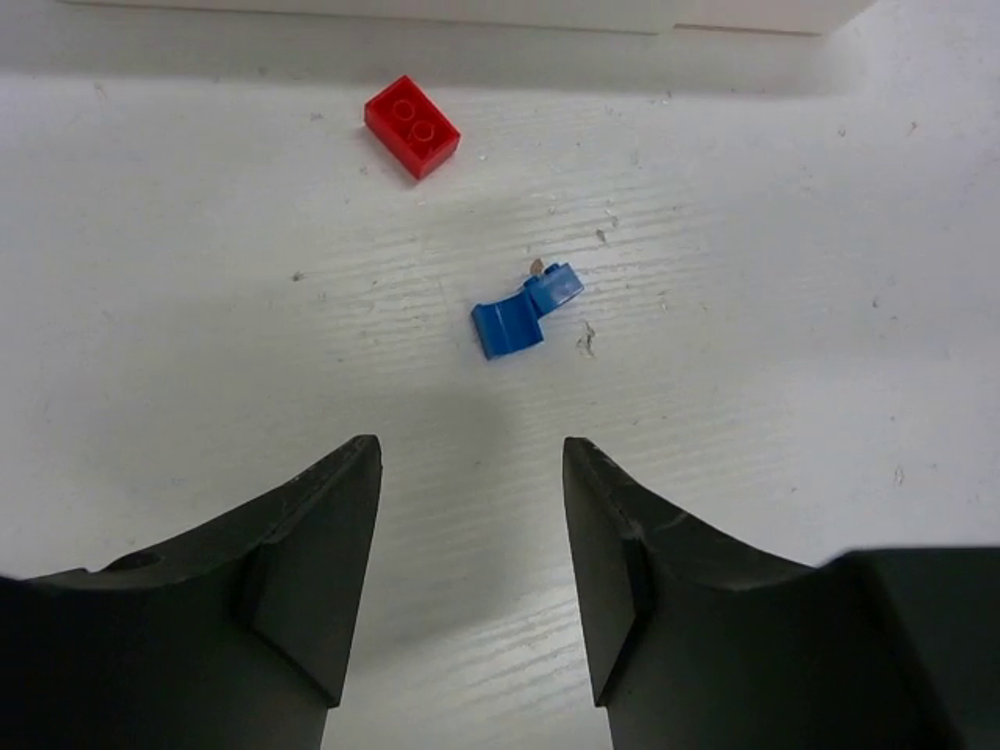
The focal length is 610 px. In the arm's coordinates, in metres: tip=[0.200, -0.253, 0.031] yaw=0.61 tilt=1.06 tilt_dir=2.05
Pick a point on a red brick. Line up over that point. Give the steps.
Red brick: pixel (413, 125)
Spot straight below the gripper: (463, 455)
Error right in the image: about -0.016 m
Error up in the image: about 0.094 m
Image right, in the arm's axes = (cos(yaw), sin(yaw)) = (cos(0.61), sin(0.61)) = (0.820, 0.573)
Image up, in the arm's axes = (-sin(yaw), cos(yaw)) = (-0.573, 0.820)
Move = error right * image right + error up * image up = -0.016 * (0.820, 0.573) + 0.094 * (-0.573, 0.820) = (-0.067, 0.068) m
Goal = tip + move = (0.200, -0.253) + (-0.067, 0.068) = (0.133, -0.185) m
Length of the move = sqrt((-0.067)^2 + 0.068^2) = 0.095 m
Lined up before moving (within 0.02 m)? 0.095 >= 0.02, so no
